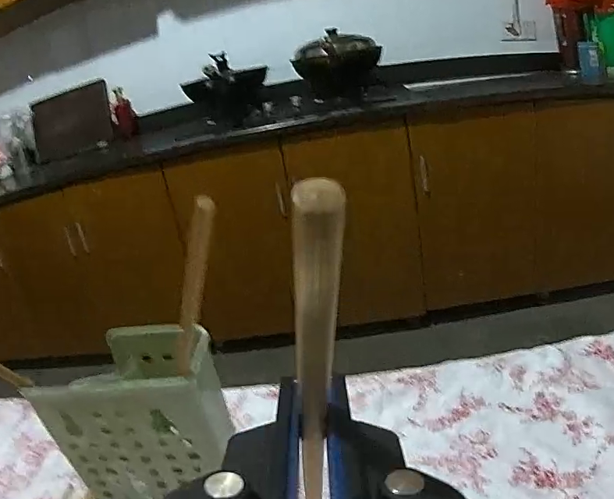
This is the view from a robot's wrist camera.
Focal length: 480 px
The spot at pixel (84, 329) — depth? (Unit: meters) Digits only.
1.698
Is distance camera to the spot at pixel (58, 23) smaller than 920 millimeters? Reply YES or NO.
NO
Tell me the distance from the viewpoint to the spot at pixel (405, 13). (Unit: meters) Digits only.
1.742
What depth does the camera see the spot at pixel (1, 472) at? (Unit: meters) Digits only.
0.387
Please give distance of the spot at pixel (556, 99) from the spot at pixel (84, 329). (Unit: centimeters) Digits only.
185.3
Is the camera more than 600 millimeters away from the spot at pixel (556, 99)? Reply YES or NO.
YES
